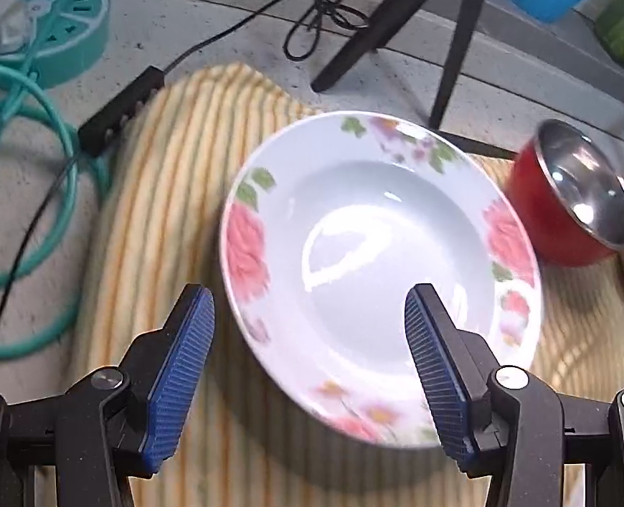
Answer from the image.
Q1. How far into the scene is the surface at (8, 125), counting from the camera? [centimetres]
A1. Close to 22.7 centimetres.

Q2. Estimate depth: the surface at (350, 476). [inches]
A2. Somewhere near 7.4 inches.

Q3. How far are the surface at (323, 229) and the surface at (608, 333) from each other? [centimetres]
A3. 23.7 centimetres or so.

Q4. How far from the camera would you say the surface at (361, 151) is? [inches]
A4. Maybe 9.4 inches.

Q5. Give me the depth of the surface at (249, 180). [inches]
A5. Around 7.8 inches.

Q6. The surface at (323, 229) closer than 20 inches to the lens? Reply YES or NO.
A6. YES

